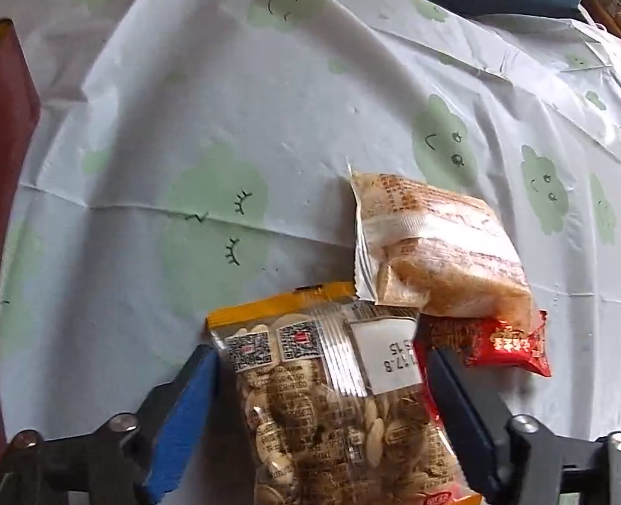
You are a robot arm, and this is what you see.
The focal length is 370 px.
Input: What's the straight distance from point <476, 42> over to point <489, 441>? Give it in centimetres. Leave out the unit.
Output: 30.2
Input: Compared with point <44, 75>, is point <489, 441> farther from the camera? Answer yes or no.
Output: No.
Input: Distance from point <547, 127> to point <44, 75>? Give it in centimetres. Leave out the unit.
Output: 34.4
